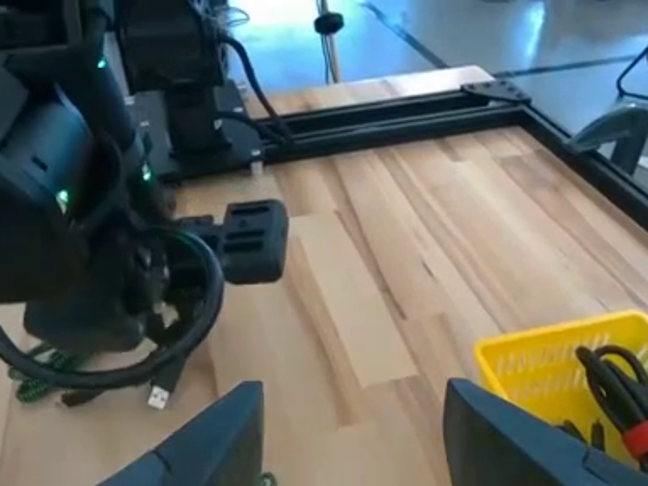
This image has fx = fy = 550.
In this image, how far are the gripper's fingertips from the yellow basket seen at (532, 366)?

~0.252 meters

